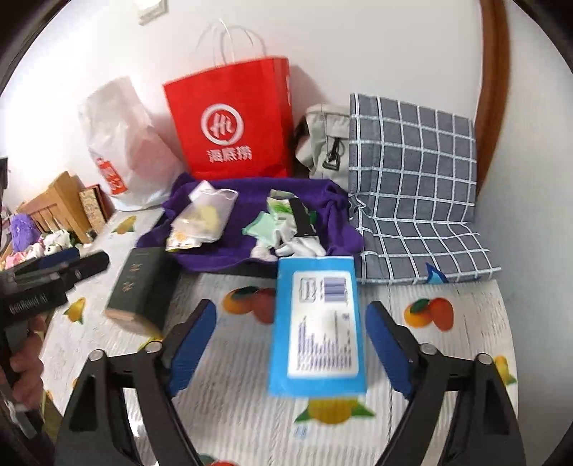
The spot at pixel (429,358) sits 6.3 cm from the camera.
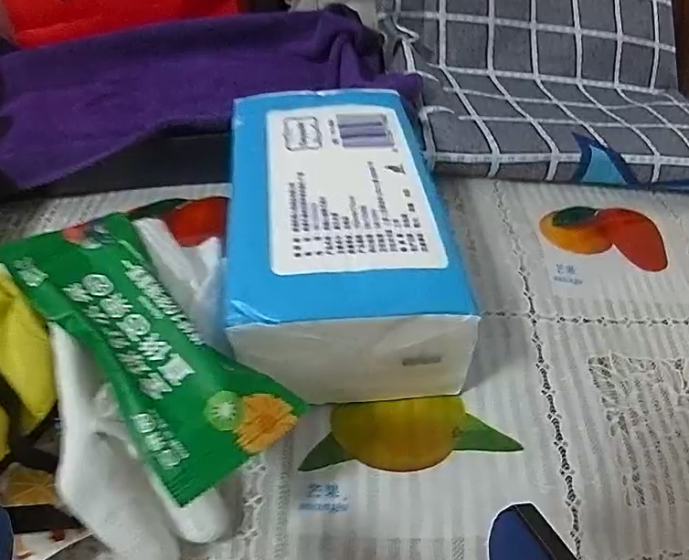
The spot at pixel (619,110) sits 38.2 cm from the camera.
